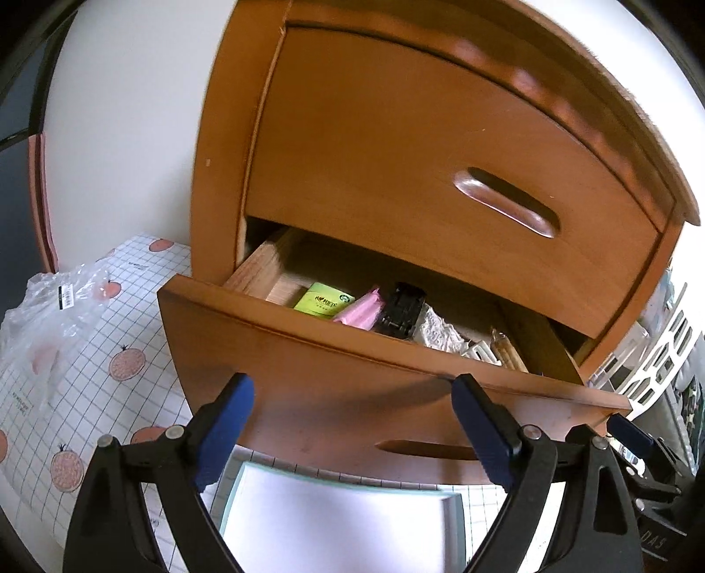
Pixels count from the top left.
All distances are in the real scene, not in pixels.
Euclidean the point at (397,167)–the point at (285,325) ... 12.1 cm
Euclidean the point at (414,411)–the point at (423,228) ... 11.9 cm
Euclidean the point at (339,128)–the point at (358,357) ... 13.8 cm
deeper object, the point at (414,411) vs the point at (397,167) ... The point at (397,167)
